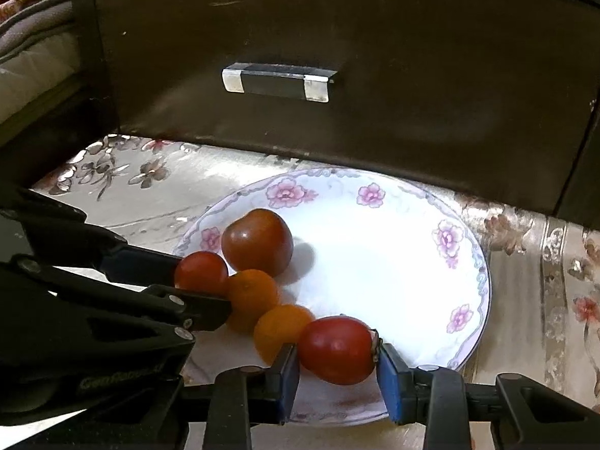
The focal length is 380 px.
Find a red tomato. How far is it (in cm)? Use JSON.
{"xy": [336, 344], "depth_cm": 13.1}
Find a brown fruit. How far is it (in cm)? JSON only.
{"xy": [257, 240], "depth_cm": 20.6}
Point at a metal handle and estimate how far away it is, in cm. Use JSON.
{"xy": [293, 82], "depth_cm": 24.2}
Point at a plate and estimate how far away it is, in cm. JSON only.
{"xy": [382, 252], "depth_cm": 23.8}
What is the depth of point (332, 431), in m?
0.170
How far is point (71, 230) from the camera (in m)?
0.128
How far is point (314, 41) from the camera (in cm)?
23.2
